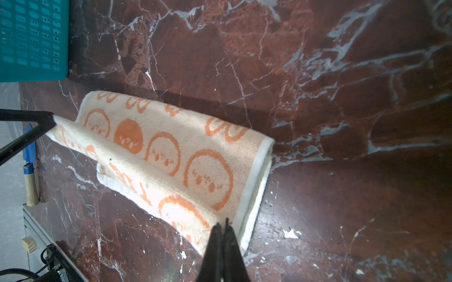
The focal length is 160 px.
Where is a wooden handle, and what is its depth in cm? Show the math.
Location: (30, 185)
Edge pixels: (30, 174), (33, 206)
Size in the image = sqrt((33 - 30)^2 + (206 - 174)^2) = 32 px
Actual size ≈ 8.6 cm
Distance = focal length * actual size / size in the image = 160 * 8.6 / 32 = 43.0 cm
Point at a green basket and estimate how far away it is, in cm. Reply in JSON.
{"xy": [33, 21], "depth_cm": 23.1}
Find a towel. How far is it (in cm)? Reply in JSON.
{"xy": [186, 162], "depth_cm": 14.5}
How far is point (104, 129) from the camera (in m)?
0.202
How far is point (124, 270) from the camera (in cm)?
28.1
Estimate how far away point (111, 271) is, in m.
0.303
